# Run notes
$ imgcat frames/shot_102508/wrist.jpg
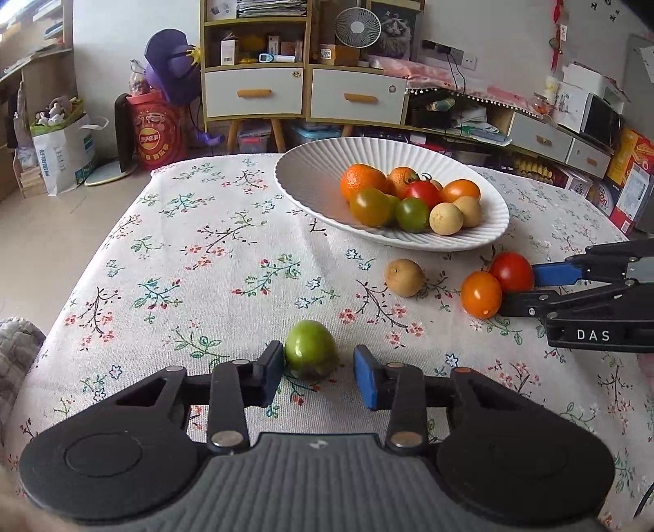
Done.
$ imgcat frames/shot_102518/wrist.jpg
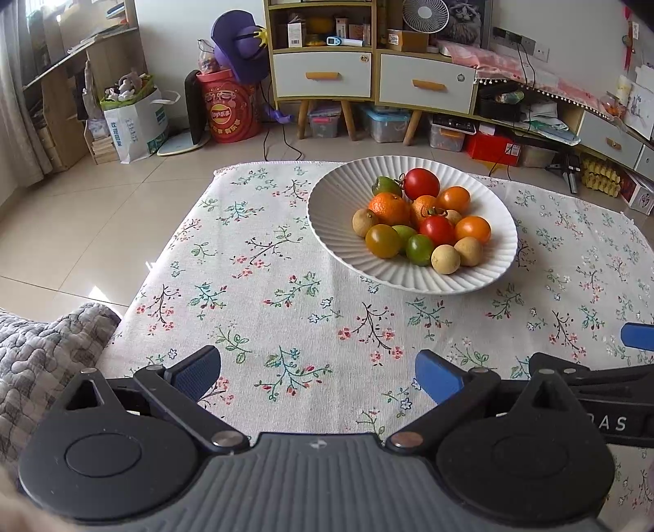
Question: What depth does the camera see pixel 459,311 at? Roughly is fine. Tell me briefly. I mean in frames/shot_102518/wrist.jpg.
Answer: About 246 millimeters from the camera.

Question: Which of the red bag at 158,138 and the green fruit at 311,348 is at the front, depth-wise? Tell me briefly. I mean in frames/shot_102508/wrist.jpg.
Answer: The green fruit is nearer the lens.

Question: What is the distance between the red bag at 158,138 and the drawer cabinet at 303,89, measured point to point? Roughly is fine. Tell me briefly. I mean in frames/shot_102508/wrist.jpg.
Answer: Around 604 millimeters, point to point.

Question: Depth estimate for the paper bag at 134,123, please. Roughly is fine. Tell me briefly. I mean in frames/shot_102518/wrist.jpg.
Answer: About 1074 millimeters.

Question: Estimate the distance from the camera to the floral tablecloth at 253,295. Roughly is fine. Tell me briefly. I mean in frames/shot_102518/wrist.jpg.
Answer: 269 millimeters, roughly.

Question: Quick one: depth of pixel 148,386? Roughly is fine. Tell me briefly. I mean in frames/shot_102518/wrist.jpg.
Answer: 78 millimeters, roughly.

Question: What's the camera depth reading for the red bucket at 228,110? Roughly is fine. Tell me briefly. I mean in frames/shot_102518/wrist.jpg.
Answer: Close to 1096 millimeters.

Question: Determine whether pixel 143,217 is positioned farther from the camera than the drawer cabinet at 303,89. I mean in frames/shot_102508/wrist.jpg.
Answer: no

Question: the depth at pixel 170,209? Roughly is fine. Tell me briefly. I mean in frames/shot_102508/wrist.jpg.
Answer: It's 269 millimeters away.

